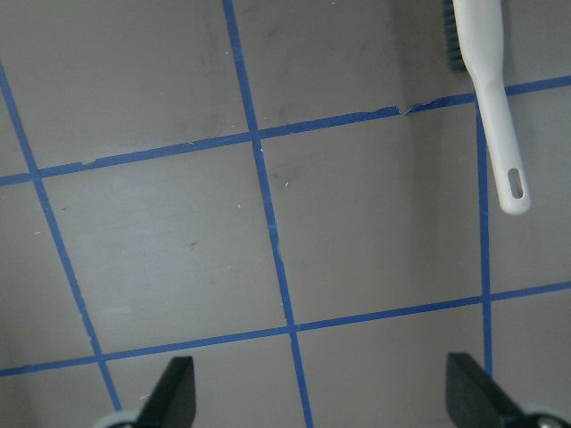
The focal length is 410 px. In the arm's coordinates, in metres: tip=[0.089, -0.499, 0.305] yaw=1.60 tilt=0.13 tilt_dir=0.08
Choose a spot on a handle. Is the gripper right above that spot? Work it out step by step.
Handle: at (502, 147)
Where the gripper would land: (297, 203)
Gap right in the picture ≈ 0.181 m
Gap up in the picture ≈ 0.063 m
Picture right, in the arm's axes = (cos(yaw), sin(yaw)) = (cos(1.60), sin(1.60)) = (-0.029, 1.000)
Picture up, in the arm's axes = (-sin(yaw), cos(yaw)) = (-1.000, -0.029)
Move = gap right * picture right + gap up * picture up = 0.181 * (-0.029, 1.000) + 0.063 * (-1.000, -0.029) = (-0.068, 0.179) m
Target = tip + move = (0.089, -0.499) + (-0.068, 0.179) = (0.021, -0.320) m
Distance to move = sqrt((-0.068)^2 + 0.179^2) = 0.191 m
Lined up (within 0.02 m)? 0.191 >= 0.02, so no
